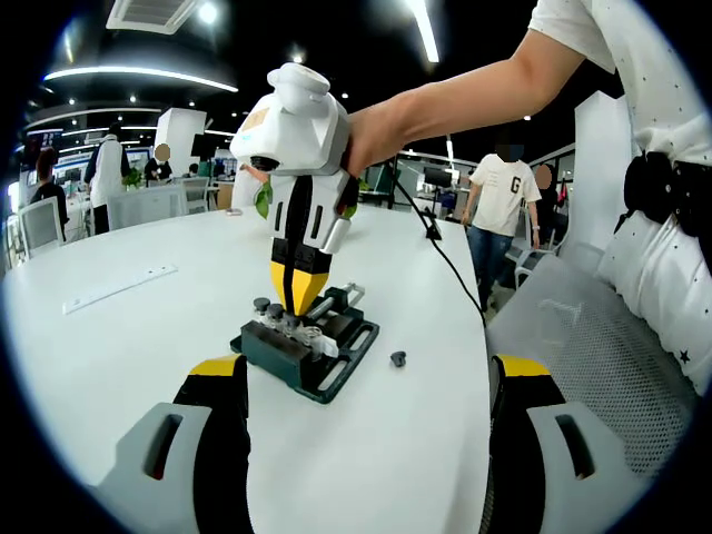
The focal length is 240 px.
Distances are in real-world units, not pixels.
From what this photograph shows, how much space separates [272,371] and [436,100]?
0.304 metres

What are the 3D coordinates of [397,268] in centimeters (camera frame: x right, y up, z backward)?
(8.2, -2.0, -57.8)

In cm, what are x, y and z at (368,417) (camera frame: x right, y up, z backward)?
(0.4, -14.4, -18.2)

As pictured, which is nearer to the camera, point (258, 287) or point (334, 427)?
point (334, 427)

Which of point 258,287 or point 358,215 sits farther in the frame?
point 358,215

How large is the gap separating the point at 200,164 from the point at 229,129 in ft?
9.363

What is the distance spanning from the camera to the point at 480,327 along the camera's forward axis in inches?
13.85

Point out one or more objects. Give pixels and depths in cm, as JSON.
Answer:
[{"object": "vise", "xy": [303, 348], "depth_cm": 20.2}]

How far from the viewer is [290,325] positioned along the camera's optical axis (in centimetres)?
21.6

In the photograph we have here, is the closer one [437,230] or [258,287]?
[258,287]

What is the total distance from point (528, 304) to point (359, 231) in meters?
0.722

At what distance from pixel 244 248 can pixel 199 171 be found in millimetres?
3477

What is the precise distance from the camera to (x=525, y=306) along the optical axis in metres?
0.285

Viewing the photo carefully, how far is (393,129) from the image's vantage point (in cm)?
18.6

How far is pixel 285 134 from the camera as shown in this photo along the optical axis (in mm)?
129

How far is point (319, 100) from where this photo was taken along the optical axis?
13.3 centimetres

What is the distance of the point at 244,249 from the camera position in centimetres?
55.6

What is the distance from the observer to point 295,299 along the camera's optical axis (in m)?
0.206
